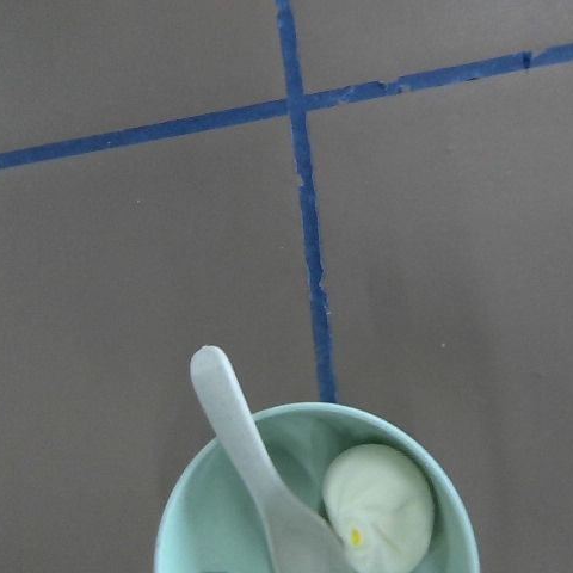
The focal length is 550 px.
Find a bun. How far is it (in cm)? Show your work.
Pixel: (379, 509)
Opposite edges: (325, 508), (435, 508)
Size in the image = 435 - 325 = 110 px
Physical size ≈ 5.0 cm
Distance from the camera = focal length × physical size / size in the image = 550 × 5.0 / 110 = 25.0 cm
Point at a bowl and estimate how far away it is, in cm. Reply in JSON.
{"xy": [180, 516], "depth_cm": 24.8}
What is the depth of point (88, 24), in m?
0.34
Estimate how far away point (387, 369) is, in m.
0.29
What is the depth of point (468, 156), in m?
0.30
